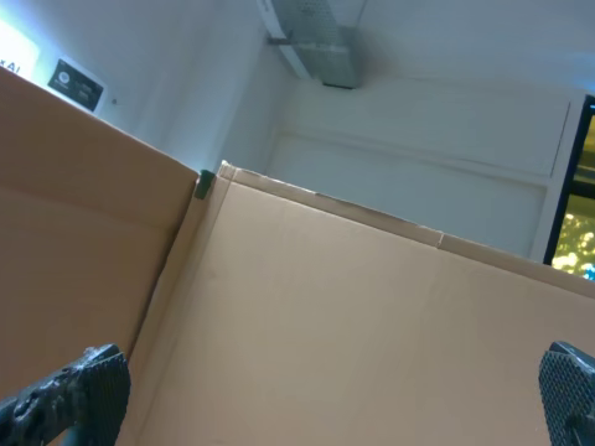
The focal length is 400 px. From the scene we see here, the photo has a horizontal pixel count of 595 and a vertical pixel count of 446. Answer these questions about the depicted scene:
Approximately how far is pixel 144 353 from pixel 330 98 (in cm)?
217.2

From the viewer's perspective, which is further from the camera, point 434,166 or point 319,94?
point 319,94

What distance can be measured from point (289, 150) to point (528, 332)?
220.8 cm

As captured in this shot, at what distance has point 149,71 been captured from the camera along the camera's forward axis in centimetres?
235.0

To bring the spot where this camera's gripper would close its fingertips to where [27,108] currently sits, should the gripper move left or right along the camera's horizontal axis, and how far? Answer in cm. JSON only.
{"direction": "left", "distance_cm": 35.6}

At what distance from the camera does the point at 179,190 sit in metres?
0.831

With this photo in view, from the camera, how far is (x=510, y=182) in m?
2.115

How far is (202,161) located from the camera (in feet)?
7.913

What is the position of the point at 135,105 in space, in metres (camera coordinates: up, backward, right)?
(0.662, -2.359, -0.904)

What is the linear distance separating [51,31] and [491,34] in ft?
6.822

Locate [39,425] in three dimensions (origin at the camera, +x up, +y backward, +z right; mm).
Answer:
(-34, -71, -43)

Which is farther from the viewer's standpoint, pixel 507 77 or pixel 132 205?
pixel 507 77

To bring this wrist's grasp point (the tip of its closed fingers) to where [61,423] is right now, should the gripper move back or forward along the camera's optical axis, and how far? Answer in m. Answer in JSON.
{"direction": "back", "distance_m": 0.019}

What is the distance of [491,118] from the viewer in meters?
2.196

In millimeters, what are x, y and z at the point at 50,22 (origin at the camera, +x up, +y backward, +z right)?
(897, -1901, -1099)

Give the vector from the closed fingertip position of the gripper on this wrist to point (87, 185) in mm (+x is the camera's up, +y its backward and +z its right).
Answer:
(93, -561, -332)

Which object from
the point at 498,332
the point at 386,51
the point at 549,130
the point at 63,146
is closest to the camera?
the point at 63,146

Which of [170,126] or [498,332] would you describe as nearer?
[498,332]

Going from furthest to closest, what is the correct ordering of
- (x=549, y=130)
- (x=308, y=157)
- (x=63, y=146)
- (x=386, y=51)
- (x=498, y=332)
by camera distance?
(x=308, y=157)
(x=386, y=51)
(x=549, y=130)
(x=498, y=332)
(x=63, y=146)

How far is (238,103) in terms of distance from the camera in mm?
2415

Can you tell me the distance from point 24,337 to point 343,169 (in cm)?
210.5

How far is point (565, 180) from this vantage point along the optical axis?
1991mm

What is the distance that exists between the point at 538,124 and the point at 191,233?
2042 mm

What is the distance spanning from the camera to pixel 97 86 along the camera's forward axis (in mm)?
2155

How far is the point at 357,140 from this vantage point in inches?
99.53

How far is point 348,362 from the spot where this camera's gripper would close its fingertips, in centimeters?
73.2

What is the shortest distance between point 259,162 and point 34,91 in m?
2.197
